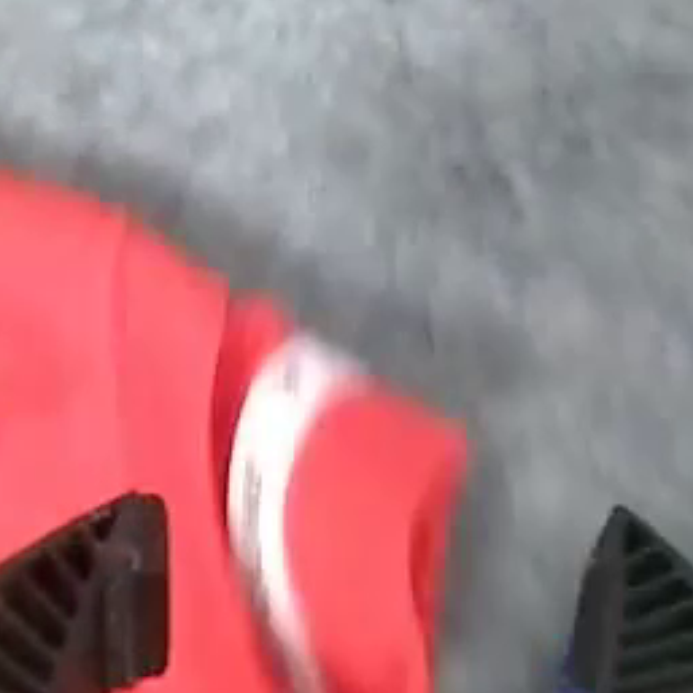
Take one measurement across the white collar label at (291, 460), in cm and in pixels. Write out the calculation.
Real size: about 4.7 cm
Opposite edges: (274, 644), (303, 335)
Apparent size = sqrt((303 - 274)^2 + (644 - 335)^2) = 310 px
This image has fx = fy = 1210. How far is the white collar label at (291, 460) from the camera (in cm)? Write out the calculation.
Distance from the camera = focal length * real size / apparent size = 1210 * 4.7 / 310 = 18.3 cm
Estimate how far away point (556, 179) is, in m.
0.178
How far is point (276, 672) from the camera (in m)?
0.186
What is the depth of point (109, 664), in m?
0.118
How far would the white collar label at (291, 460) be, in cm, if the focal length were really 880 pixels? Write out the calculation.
Distance from the camera = focal length * real size / apparent size = 880 * 4.7 / 310 = 13.3 cm
